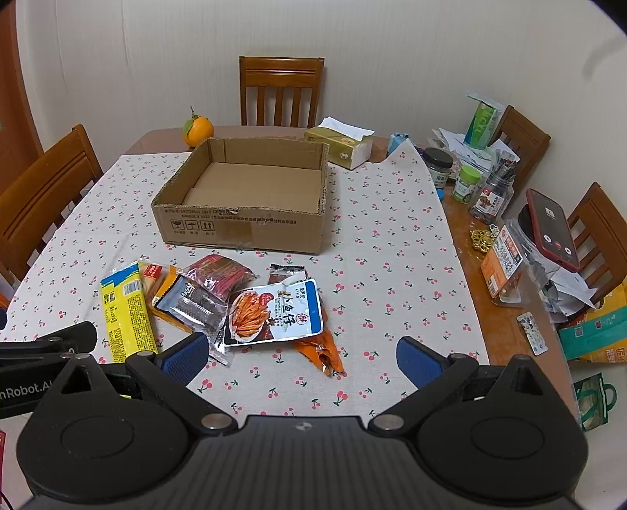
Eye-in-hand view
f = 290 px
| point [162, 139] depth estimate | 703 mm |
| camera-to-point [278, 409] distance | 288 mm |
| distance between point [265, 101] and point [192, 103] | 402 mm |
